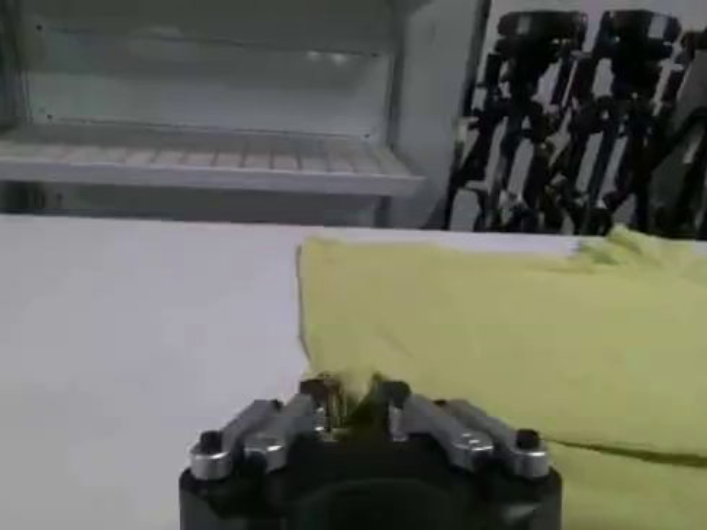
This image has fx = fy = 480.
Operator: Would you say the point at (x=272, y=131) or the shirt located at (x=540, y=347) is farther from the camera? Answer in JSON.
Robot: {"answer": "point at (x=272, y=131)"}
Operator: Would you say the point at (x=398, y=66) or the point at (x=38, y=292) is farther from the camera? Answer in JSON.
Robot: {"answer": "point at (x=398, y=66)"}
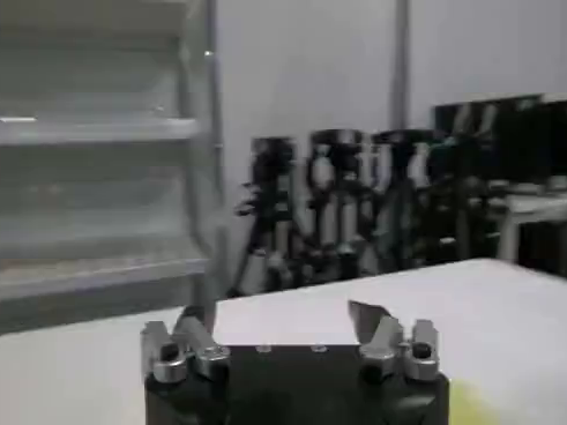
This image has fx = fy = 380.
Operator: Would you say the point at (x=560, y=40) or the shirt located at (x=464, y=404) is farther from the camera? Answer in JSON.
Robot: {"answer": "point at (x=560, y=40)"}
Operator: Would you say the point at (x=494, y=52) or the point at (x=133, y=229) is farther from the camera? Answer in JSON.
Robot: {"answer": "point at (x=494, y=52)"}
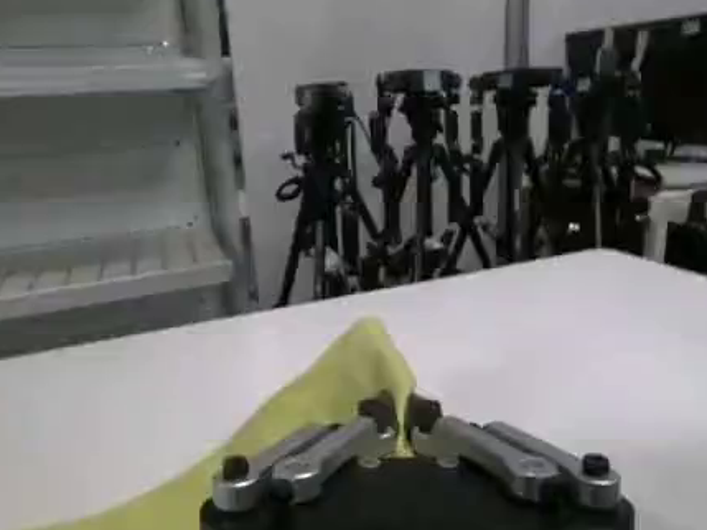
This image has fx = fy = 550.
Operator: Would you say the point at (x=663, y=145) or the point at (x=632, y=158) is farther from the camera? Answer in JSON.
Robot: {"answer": "point at (x=663, y=145)"}
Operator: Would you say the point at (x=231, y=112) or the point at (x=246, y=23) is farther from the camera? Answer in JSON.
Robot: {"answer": "point at (x=246, y=23)"}
